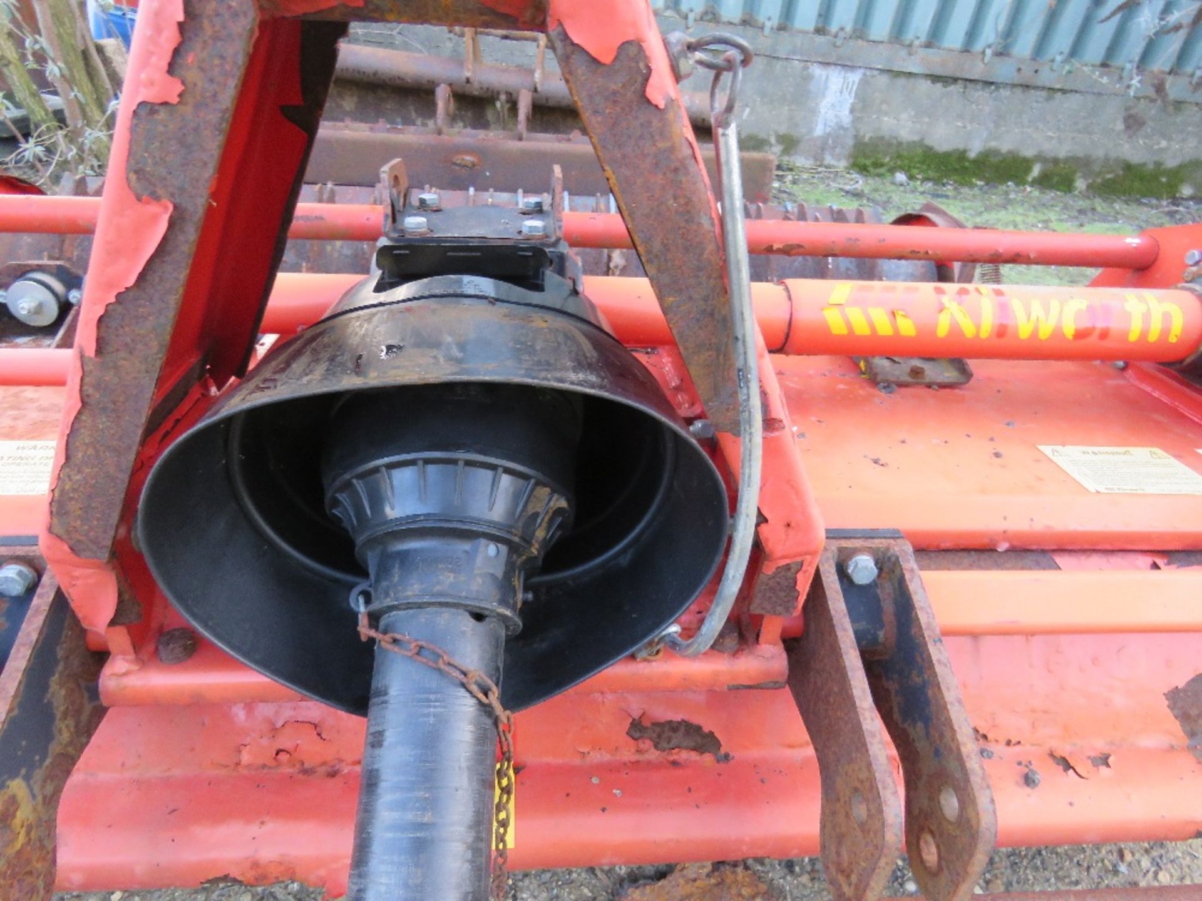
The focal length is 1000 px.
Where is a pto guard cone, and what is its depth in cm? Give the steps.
Pixel: (307, 565)
Edge pixels: (138, 512), (710, 468)
Apparent size = √((710 - 138)² + (512 - 468)²) = 574 px
Real size ≈ 27.0 cm
Depth = focal length · real size / apparent size = 1000 · 27.0 / 574 = 47.0 cm
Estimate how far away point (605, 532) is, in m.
0.526
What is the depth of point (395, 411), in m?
0.431
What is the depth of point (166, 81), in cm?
34.1
